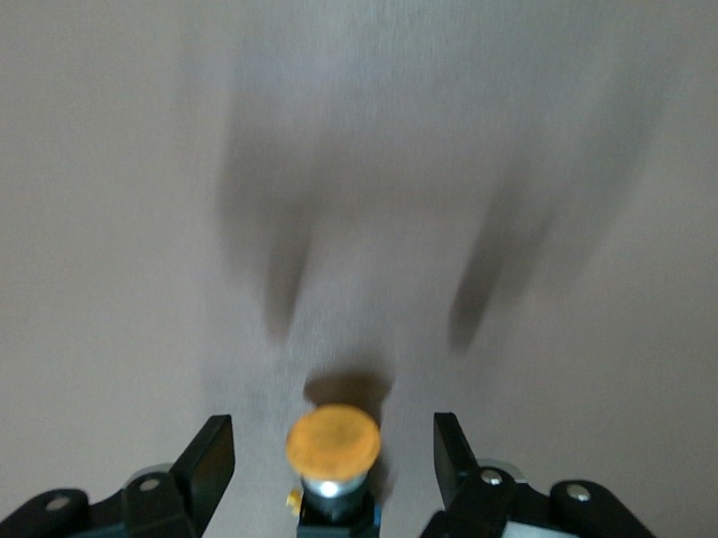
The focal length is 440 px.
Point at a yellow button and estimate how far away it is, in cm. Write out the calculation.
Position in the image: (334, 442)
Edge pixels: (286, 443), (379, 443)
Apparent span = 379 - 286 = 93 px
Physical span ≈ 3.8 cm
Depth = focal length · physical span / apparent span = 440 · 3.8 / 93 = 18.0 cm
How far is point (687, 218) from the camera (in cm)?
15.8
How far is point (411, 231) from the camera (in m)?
0.167
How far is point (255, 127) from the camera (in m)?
0.158
